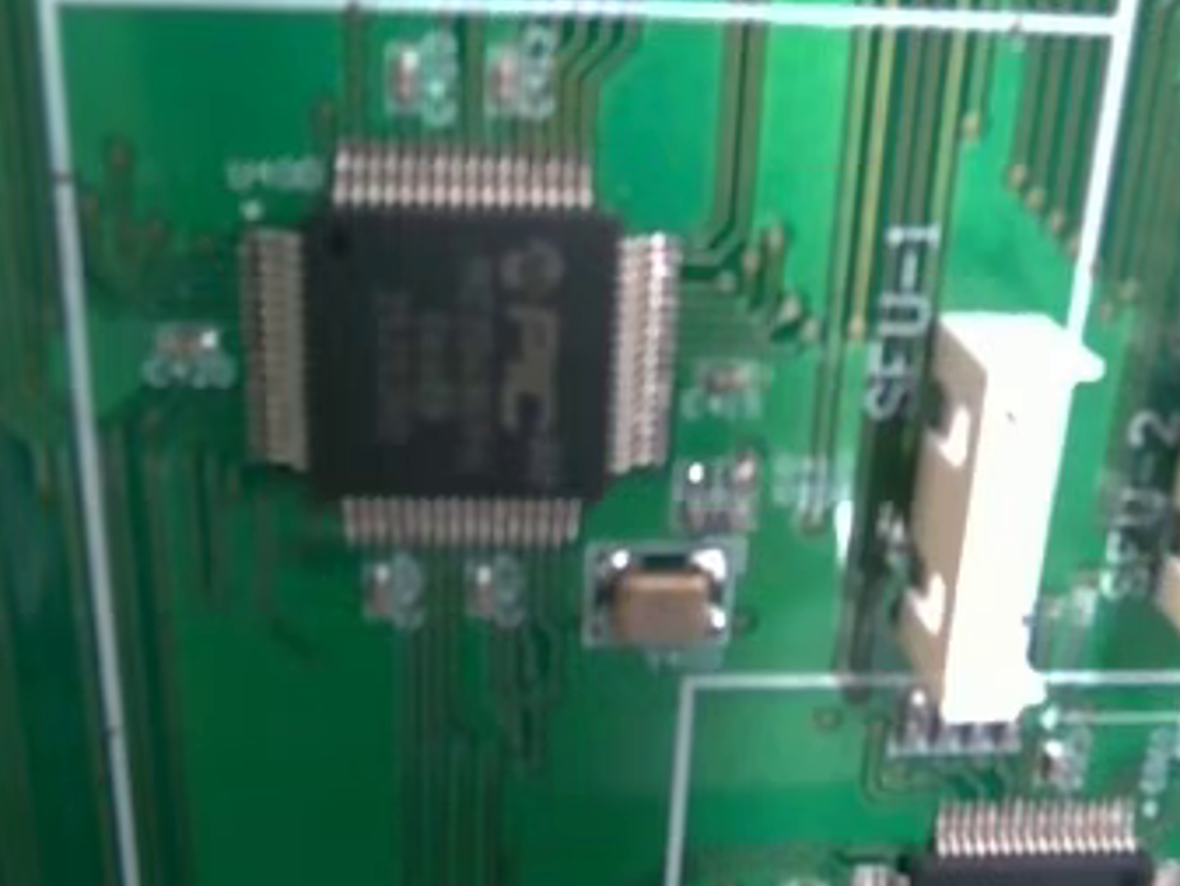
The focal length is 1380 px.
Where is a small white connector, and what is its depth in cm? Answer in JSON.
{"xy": [989, 471], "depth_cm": 4.4}
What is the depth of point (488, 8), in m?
0.040
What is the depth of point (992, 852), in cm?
5.3
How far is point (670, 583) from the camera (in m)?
0.047
